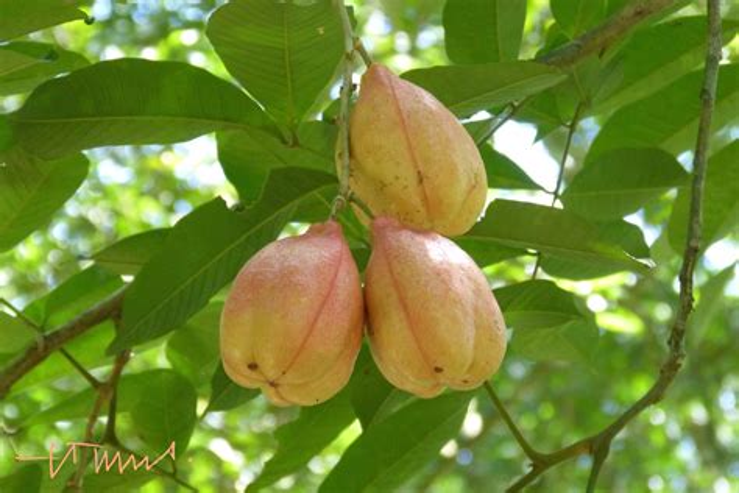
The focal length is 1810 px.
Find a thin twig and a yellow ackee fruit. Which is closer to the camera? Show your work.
Thin twig: at (562, 170), depth ~ 99.9 cm
Yellow ackee fruit: at (295, 319), depth ~ 71.6 cm
Compare the depths: 71.6 < 99.9
Closer: yellow ackee fruit
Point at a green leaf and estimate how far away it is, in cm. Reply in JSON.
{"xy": [130, 106], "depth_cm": 87.2}
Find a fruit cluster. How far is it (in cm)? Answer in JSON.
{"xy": [403, 267], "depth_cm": 74.2}
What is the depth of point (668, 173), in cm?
96.9
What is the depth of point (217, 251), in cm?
85.5
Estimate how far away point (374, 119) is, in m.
0.780
